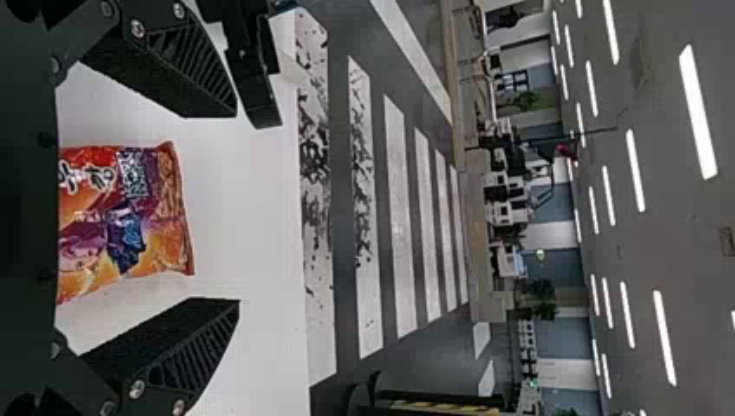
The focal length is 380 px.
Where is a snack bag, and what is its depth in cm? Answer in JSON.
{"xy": [123, 229], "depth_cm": 38.6}
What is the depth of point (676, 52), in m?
3.839
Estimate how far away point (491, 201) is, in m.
8.939
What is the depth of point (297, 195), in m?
0.776
